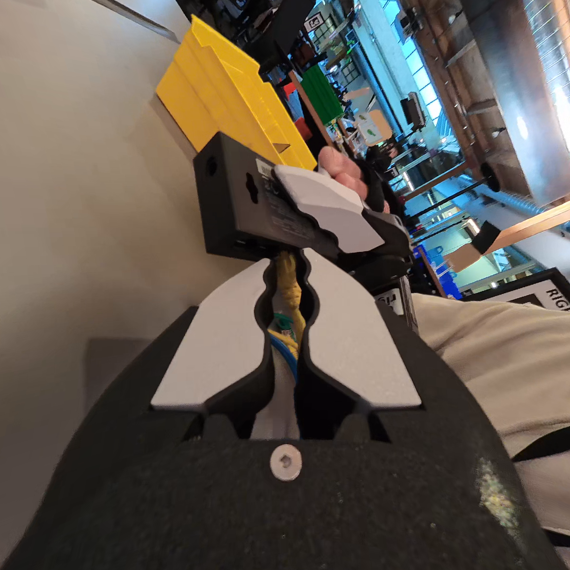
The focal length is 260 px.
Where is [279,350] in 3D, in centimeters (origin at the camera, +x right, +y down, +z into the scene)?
(-0.6, 7.8, 31.9)

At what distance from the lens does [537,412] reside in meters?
0.290

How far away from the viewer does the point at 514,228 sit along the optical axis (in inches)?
140.81

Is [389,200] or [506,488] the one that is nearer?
[506,488]

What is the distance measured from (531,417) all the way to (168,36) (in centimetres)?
77.8

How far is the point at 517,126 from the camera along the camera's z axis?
328.5 cm

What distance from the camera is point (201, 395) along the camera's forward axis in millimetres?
65

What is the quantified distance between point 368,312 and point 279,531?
6.3 cm

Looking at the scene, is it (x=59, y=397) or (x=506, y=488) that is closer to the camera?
(x=506, y=488)

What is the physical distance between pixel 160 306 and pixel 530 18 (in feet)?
13.856

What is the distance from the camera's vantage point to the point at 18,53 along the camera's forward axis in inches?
8.62

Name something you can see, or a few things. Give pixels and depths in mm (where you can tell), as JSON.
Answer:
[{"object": "green bin", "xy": [321, 94], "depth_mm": 1501}, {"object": "beige table", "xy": [77, 169], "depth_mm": 220}, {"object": "black switch", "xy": [247, 210], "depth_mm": 115}, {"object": "yellow cord", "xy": [289, 288]}, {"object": "yellow bin", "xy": [227, 90], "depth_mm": 321}]

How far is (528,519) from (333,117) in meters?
1.839

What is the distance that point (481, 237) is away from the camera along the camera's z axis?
7.281ft

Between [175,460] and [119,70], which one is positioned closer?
[175,460]

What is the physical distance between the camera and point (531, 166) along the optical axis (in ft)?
11.273

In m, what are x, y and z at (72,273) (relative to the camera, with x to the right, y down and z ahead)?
(-0.146, -0.008, 0.185)

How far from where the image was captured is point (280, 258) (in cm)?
13.8
